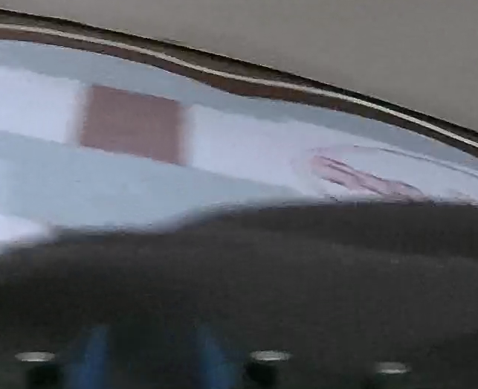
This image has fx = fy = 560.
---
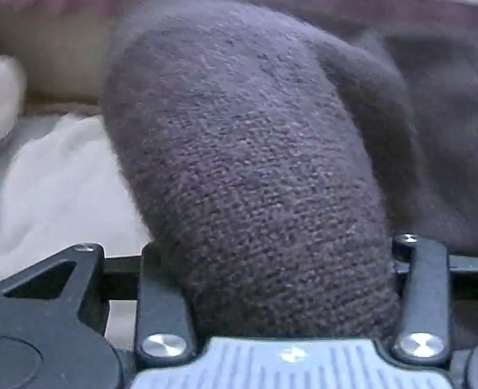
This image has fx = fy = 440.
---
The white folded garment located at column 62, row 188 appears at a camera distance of 0.49 metres.
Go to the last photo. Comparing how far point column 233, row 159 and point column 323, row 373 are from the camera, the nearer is point column 323, row 373.
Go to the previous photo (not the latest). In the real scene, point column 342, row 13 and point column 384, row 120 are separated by 0.10 metres, point to point.
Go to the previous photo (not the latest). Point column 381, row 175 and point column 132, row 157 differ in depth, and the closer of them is point column 132, row 157.
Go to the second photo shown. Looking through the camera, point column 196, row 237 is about 0.09 metres away.
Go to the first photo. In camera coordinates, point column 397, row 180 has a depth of 0.41 metres.
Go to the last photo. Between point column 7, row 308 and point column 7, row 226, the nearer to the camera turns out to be point column 7, row 308.
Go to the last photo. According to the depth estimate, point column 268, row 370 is 0.07 metres from the camera.
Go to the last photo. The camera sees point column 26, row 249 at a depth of 0.42 metres.
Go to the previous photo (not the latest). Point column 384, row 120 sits 0.47 metres from the camera.
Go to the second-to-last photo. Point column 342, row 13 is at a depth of 0.41 metres.
